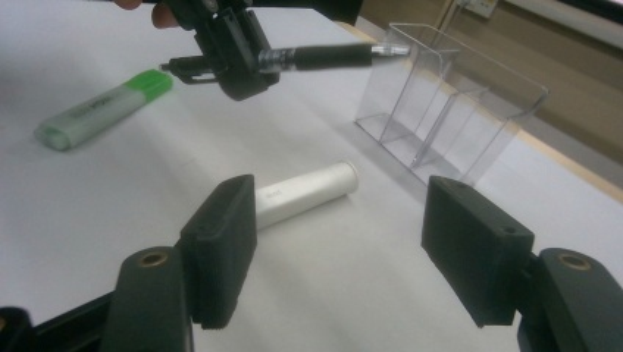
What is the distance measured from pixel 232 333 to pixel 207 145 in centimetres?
14.8

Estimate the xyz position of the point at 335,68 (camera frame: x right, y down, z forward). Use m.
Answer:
(0.012, -0.053, 0.158)

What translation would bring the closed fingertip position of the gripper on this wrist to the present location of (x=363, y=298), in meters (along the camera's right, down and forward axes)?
(0.023, 0.067, 0.078)

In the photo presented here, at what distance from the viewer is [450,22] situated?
1.56m

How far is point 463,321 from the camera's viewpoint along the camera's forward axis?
0.20m

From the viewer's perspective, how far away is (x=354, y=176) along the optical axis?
0.24 metres

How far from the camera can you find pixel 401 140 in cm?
29.3

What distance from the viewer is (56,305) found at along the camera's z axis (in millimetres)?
149

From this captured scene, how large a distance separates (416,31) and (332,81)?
0.12 meters

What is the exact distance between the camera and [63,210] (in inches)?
7.29

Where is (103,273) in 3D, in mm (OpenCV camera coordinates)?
(-108, 51, 165)

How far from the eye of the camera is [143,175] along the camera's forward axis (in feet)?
0.72

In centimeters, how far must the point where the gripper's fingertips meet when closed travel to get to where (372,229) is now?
13.1

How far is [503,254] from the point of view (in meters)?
0.07

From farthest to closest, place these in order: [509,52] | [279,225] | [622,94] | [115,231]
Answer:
[509,52], [622,94], [279,225], [115,231]

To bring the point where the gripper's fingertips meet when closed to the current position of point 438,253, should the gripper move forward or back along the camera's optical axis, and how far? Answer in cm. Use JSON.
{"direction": "back", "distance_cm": 1.9}

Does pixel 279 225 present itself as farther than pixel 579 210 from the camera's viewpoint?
No

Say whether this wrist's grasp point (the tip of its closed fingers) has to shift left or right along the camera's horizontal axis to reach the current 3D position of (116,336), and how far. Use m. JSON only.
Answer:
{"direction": "left", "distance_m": 0.038}

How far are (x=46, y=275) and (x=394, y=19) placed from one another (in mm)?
1962

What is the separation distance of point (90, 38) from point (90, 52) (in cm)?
2.9

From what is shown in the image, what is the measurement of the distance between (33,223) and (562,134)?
1927 millimetres

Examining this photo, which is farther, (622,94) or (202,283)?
(622,94)

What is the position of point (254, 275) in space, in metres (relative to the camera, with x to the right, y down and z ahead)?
(-0.032, 0.058, 0.185)

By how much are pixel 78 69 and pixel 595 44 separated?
5.381 feet

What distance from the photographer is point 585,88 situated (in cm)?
129.1

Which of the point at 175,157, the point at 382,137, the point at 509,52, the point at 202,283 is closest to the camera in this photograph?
the point at 202,283

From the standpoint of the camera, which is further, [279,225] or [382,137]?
[382,137]
